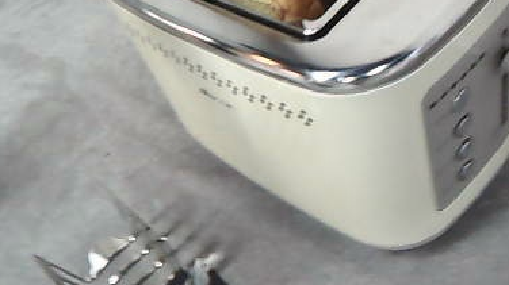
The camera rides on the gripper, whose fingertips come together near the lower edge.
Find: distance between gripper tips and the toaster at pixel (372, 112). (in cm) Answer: ~18.1 cm
